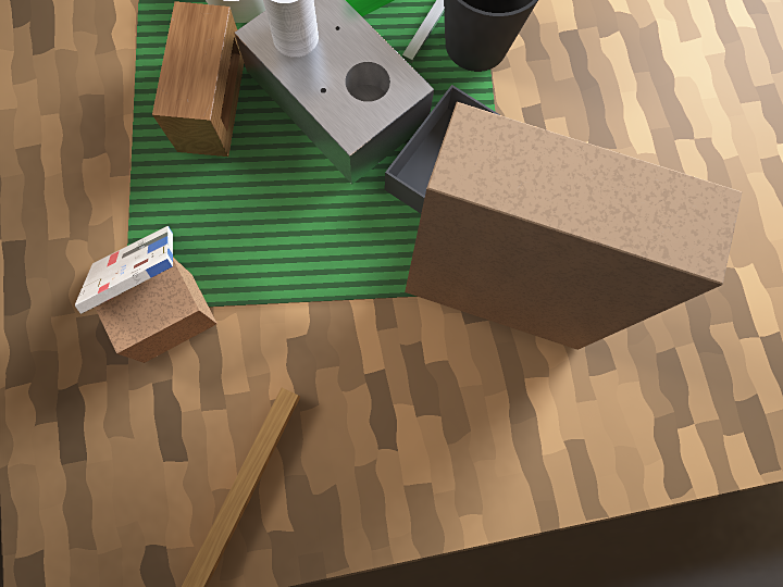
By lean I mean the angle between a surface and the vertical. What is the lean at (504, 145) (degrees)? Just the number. 90
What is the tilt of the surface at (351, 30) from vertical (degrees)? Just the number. 90
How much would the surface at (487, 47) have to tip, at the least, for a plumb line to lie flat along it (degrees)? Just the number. 8
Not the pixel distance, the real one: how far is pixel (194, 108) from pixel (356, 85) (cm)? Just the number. 15
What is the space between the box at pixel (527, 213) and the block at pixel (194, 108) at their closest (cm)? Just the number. 20
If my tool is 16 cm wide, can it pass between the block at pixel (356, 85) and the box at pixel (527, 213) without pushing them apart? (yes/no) No
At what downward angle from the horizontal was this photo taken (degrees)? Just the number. 76
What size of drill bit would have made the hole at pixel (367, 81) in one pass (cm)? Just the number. 4
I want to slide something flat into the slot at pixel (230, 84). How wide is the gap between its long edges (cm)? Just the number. 3
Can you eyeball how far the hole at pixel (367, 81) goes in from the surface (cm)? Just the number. 4
